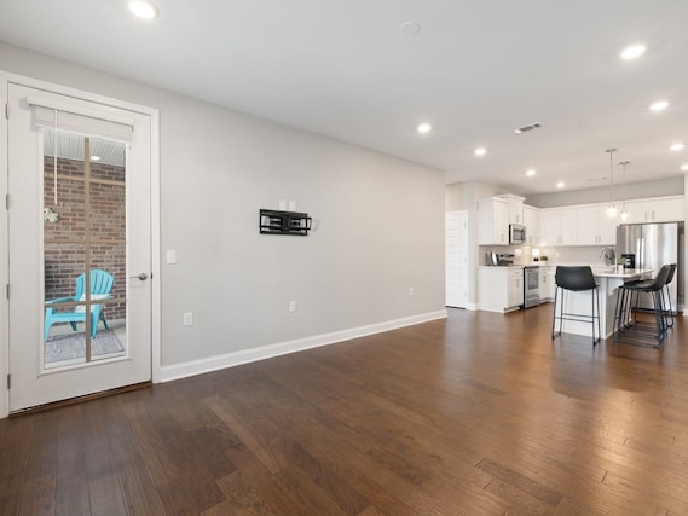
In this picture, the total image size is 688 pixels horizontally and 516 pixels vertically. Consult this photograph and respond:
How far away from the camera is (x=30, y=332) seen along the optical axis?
2616mm

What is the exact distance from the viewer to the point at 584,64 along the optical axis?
8.92ft

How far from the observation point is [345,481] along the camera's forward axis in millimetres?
1796

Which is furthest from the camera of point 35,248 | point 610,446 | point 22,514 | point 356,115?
point 356,115

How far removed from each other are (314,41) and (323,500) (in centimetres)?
287

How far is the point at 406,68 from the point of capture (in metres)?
2.82

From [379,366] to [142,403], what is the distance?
7.07 ft

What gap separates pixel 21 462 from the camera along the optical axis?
199 cm

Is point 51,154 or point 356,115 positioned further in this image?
point 356,115

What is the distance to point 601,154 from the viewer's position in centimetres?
511

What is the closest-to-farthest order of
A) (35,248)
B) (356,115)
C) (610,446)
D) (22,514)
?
(22,514), (610,446), (35,248), (356,115)

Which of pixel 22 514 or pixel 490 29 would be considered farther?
pixel 490 29

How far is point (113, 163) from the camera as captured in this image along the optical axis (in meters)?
2.98

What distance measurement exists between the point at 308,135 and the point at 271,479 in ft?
12.0

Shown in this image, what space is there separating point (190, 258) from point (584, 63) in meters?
3.80

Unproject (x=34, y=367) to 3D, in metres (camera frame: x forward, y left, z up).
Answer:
(2.62, 2.37, -0.84)

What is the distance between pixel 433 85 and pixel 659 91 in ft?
6.90

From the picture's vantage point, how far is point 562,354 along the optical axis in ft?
12.8

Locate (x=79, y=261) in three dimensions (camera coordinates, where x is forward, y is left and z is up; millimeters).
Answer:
(2832, 2189, -30)

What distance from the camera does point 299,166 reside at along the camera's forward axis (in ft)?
13.7

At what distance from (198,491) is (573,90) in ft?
13.8

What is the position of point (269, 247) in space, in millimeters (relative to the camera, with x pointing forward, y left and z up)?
(3899, 856, 124)

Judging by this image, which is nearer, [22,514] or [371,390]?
[22,514]
